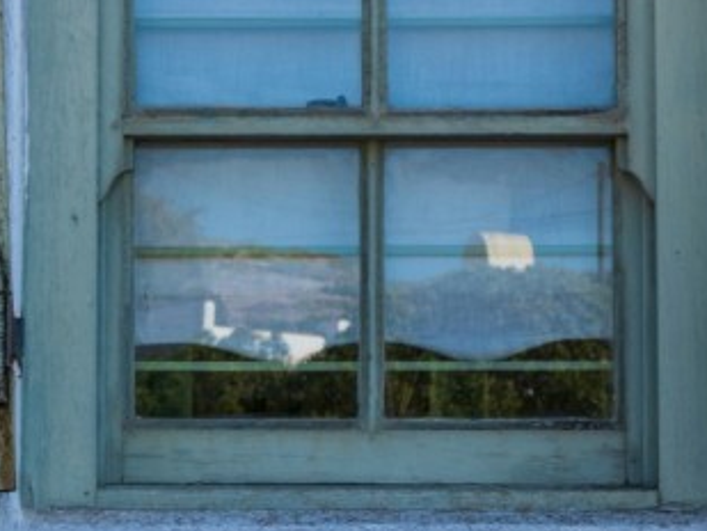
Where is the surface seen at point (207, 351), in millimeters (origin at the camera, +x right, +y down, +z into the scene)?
(-275, 162, 4688)

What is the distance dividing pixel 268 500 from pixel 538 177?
0.79m

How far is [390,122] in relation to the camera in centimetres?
465

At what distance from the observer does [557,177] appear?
473 cm

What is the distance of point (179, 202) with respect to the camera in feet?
15.5

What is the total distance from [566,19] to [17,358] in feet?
4.00

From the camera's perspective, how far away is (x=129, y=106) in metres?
4.65

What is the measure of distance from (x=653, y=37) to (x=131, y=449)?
1232mm

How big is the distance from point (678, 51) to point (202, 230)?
94cm

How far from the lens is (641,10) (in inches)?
184

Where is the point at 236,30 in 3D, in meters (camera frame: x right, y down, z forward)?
(-0.22, -0.44, 4.71)

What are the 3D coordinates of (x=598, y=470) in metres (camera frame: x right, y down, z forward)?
(0.45, 0.38, 4.67)

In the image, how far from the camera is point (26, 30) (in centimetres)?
456

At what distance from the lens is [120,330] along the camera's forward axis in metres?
4.65

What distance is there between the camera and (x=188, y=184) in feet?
15.5

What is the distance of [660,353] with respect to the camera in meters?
4.62

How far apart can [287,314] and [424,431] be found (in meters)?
0.34

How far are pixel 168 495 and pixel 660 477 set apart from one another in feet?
2.95
